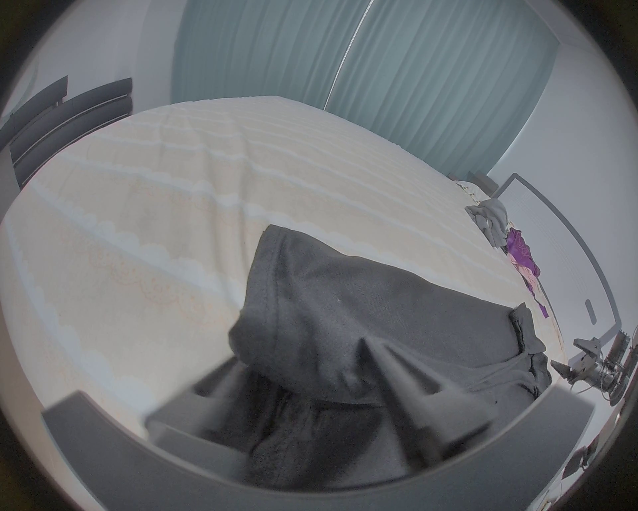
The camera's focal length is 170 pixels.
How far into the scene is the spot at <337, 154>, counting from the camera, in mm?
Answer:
311mm
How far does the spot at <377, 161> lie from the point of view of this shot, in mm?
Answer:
402mm
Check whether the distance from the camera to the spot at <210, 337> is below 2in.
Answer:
no
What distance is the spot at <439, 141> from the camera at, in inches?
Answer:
44.6in
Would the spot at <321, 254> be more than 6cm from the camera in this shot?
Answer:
yes
